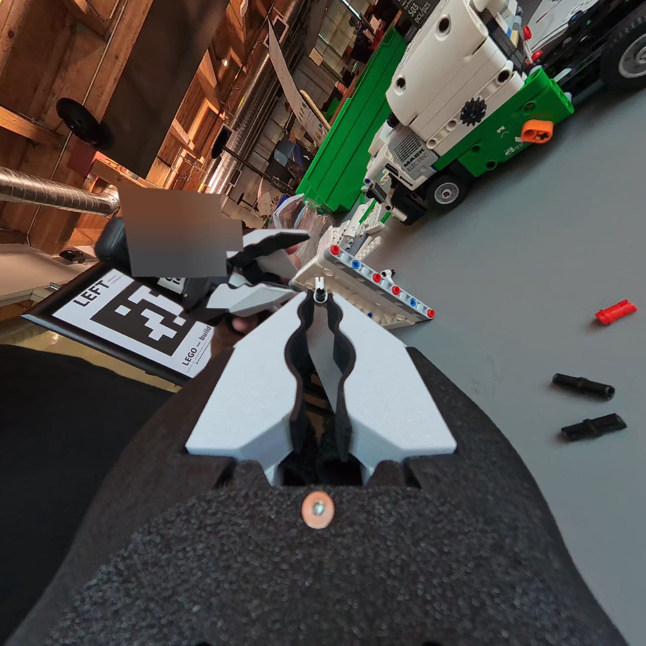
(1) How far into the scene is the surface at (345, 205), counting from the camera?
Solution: The camera is 53.0 centimeters from the surface at (345, 205).
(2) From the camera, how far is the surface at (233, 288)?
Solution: 23.7 centimeters or so.
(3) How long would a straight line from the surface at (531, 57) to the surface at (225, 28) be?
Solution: It comes to 717.3 centimeters.
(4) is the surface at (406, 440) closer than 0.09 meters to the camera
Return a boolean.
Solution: true
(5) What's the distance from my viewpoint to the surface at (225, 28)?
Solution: That's 484.8 centimeters.
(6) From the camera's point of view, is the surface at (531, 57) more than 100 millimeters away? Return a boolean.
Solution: true
